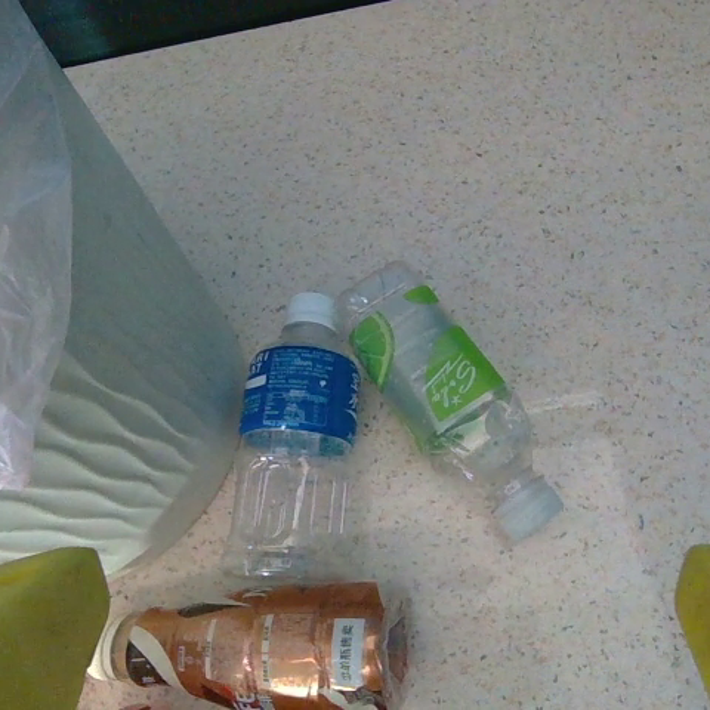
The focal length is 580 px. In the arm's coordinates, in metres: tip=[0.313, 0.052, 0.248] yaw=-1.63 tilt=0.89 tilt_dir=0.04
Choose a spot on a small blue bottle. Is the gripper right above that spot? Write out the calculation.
Small blue bottle: pixel (293, 429)
Spot straight below the gripper: (444, 609)
Error right in the image ≈ -0.070 m
Error up in the image ≈ 0.083 m
Image right, in the arm's axes = (cos(yaw), sin(yaw)) = (cos(-1.63), sin(-1.63)) = (-0.059, -0.998)
Image up, in the arm's axes = (-sin(yaw), cos(yaw)) = (0.998, -0.059)
Move = error right × image right + error up × image up = -0.070 × (-0.059, -0.998) + 0.083 × (0.998, -0.059) = (0.087, 0.065) m
New position = tip + move = (0.313, 0.052) + (0.087, 0.065) = (0.400, 0.117) m
Distance to move = √(0.087² + 0.065²) = 0.109 m
Lined up (within 0.02 m)? 0.109 ≥ 0.02, so no
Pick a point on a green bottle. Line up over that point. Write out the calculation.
Green bottle: pixel (438, 379)
Spot straight below the gripper: (444, 609)
Error right in the image ≈ 0.004 m
Error up in the image ≈ 0.106 m
Image right, in the arm's axes = (cos(yaw), sin(yaw)) = (cos(-1.63), sin(-1.63)) = (-0.059, -0.998)
Image up, in the arm's axes = (-sin(yaw), cos(yaw)) = (0.998, -0.059)
Move = error right × image right + error up × image up = 0.004 × (-0.059, -0.998) + 0.106 × (0.998, -0.059) = (0.106, -0.010) m
New position = tip + move = (0.313, 0.052) + (0.106, -0.010) = (0.419, 0.042) m
Distance to move = √(0.106² + (-0.010)²) = 0.106 m
Already lined up (within 0.02 m)? 0.106 ≥ 0.02, so no
